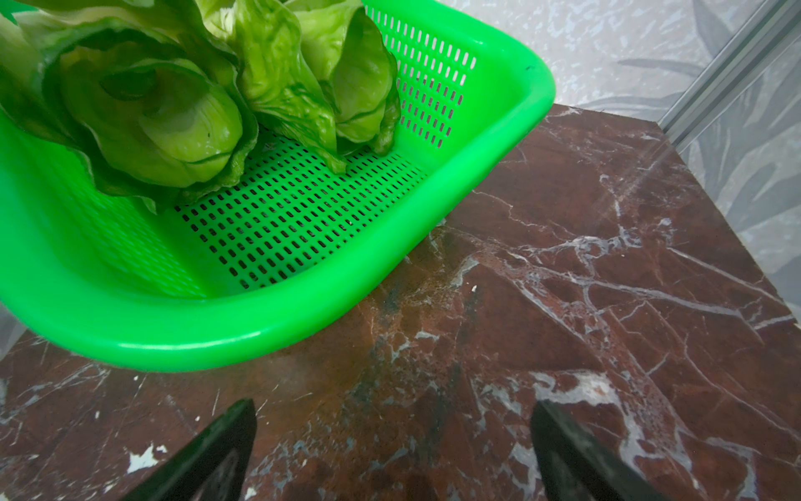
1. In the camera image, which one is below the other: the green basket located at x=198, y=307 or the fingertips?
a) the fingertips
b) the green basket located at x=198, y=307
a
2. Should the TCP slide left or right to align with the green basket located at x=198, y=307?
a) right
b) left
b
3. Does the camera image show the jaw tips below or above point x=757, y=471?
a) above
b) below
a
